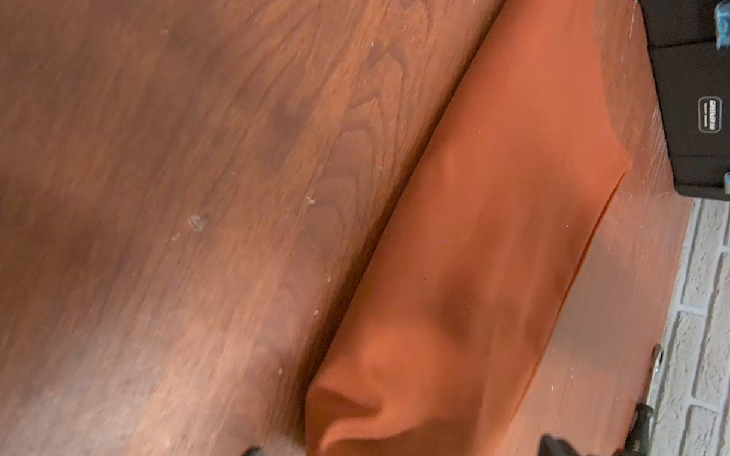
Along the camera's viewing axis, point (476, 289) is 24 cm out.
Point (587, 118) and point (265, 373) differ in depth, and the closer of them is point (265, 373).
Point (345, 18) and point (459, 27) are 8 cm apart.
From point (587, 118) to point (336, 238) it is 26 cm.
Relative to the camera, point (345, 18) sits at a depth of 17 cm.
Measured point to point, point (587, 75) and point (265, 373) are 31 cm apart.
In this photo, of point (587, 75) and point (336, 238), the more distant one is point (587, 75).
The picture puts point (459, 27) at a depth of 21 cm.
